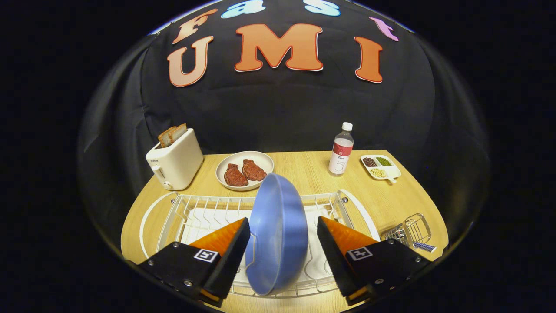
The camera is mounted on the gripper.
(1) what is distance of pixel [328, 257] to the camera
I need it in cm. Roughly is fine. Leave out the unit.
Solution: 9
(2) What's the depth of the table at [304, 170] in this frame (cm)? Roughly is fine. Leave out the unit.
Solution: 49
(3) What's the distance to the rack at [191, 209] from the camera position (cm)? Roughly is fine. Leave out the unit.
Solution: 32
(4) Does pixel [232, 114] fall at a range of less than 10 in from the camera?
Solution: No
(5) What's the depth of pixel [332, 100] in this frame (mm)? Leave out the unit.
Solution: 523
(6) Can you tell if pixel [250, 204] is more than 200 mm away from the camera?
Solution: Yes
